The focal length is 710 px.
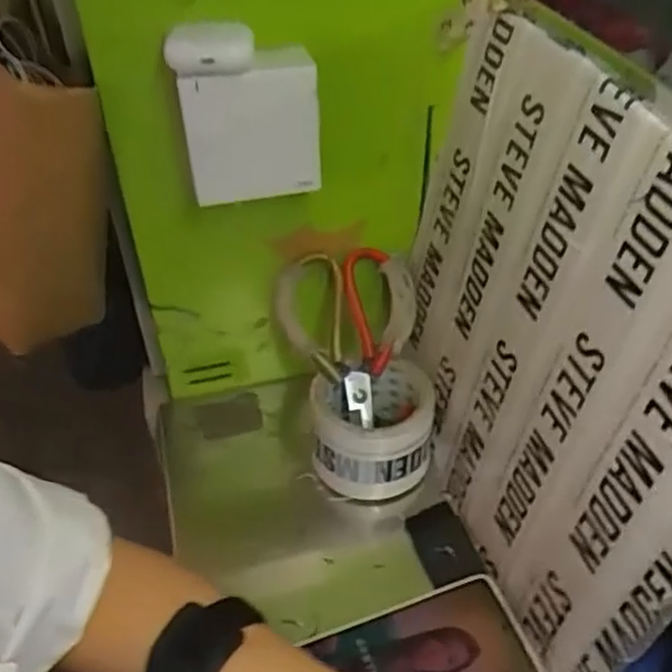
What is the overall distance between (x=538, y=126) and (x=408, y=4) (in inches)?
5.12

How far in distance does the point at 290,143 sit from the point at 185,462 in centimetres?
38.5

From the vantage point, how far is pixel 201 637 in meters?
0.35

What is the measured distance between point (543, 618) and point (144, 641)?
25.3cm

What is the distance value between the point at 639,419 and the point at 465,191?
0.22 meters

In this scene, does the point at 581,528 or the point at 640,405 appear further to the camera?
the point at 581,528

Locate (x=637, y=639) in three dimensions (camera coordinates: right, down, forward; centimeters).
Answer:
(15.8, 15.9, 37.3)

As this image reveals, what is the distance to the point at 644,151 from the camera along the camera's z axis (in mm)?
344

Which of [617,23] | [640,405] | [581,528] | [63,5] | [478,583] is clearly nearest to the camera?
[640,405]

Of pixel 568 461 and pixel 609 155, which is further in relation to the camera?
pixel 568 461

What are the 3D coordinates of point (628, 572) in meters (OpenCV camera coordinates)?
(0.153, 0.124, 0.372)

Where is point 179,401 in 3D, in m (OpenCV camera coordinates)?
(-0.144, 0.060, 0.652)

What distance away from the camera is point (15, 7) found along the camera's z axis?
47.8cm

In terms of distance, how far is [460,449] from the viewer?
0.55 meters

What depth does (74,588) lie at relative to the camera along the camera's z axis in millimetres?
342

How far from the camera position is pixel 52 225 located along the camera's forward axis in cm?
48.9

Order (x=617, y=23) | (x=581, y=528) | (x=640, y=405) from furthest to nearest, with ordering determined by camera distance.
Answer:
(x=617, y=23) → (x=581, y=528) → (x=640, y=405)

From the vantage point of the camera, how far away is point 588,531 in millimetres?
401

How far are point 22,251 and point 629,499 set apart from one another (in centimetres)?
41.9

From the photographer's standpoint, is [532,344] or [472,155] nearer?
[532,344]

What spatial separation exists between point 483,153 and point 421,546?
29.1 centimetres

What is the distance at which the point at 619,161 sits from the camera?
1.184 ft

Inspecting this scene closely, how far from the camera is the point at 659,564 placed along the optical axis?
350 millimetres
